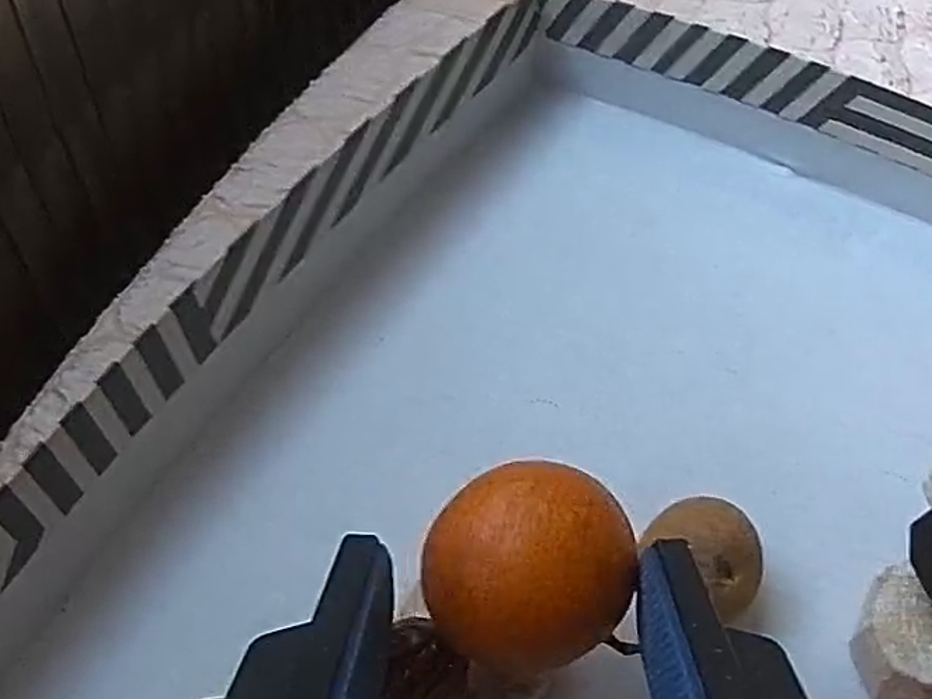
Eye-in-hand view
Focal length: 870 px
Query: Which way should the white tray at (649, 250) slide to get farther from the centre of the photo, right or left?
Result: Right
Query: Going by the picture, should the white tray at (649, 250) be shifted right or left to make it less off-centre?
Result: Left
